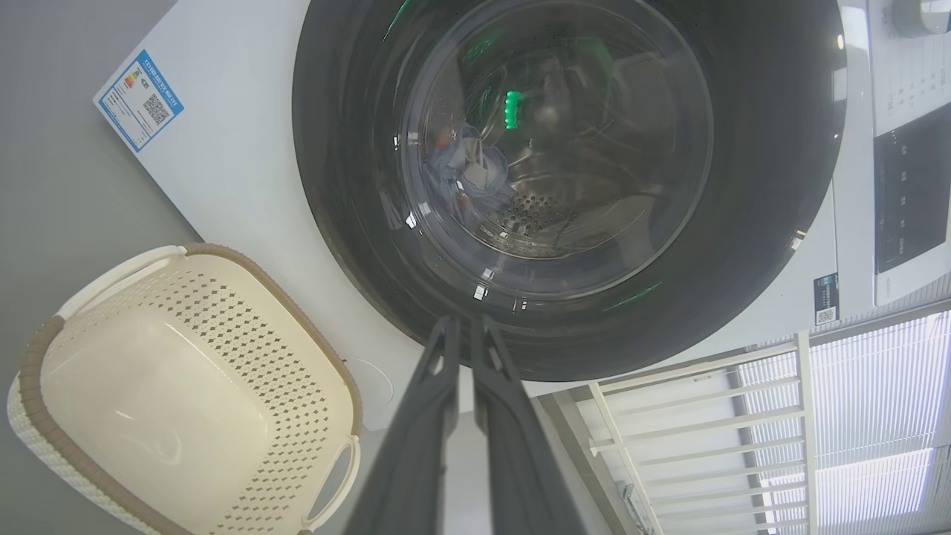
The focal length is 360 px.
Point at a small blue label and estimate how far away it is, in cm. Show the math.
Position in the image: (140, 102)
Edges: (118, 77), (164, 126)
Apparent size = sqrt((164 - 118)**2 + (126 - 77)**2) = 67 px
Physical size ~ 7.2 cm
Depth = focal length * physical size / apparent size = 360 * 7.2 / 67 = 38.7 cm
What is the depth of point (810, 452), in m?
1.296
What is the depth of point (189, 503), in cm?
37.7
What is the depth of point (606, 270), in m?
0.405
